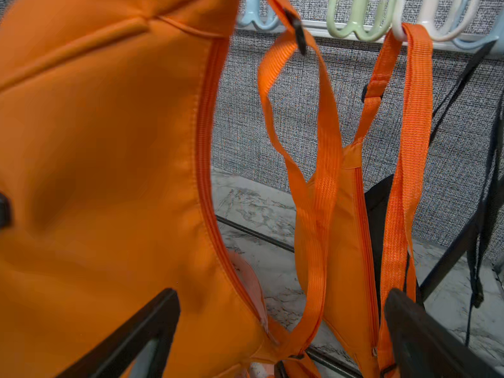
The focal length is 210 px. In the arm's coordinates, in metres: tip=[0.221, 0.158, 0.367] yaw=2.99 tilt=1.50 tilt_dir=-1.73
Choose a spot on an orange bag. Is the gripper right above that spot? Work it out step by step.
Orange bag: pixel (102, 69)
Spot straight below the gripper: below the image
Error right in the image ≈ -0.079 m
Error up in the image ≈ 0.040 m
Image right, in the arm's axes = (cos(yaw), sin(yaw)) = (cos(2.99), sin(2.99)) = (-0.989, 0.151)
Image up, in the arm's axes = (-sin(yaw), cos(yaw)) = (-0.151, -0.989)
Move = error right × image right + error up × image up = -0.079 × (-0.989, 0.151) + 0.040 × (-0.151, -0.989) = (0.072, -0.051) m
Target = tip + move = (0.221, 0.158) + (0.072, -0.051) = (0.293, 0.107) m
Distance to move = √(0.072² + (-0.051)²) = 0.088 m
Lined up (within 0.02 m)? 0.088 ≥ 0.02, so no
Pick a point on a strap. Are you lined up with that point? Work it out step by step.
Strap: pixel (406, 190)
Spot straight below the gripper: below the image
Error right in the image ≈ 0.125 m
Error up in the image ≈ 0.127 m
Image right, in the arm's axes = (cos(yaw), sin(yaw)) = (cos(2.99), sin(2.99)) = (-0.989, 0.151)
Image up, in the arm's axes = (-sin(yaw), cos(yaw)) = (-0.151, -0.989)
Move = error right × image right + error up × image up = 0.125 × (-0.989, 0.151) + 0.127 × (-0.151, -0.989) = (-0.143, -0.107) m
Target = tip + move = (0.221, 0.158) + (-0.143, -0.107) = (0.078, 0.051) m
Distance to move = √((-0.143)² + (-0.107)²) = 0.179 m
Lined up (within 0.02 m)? 0.179 ≥ 0.02, so no
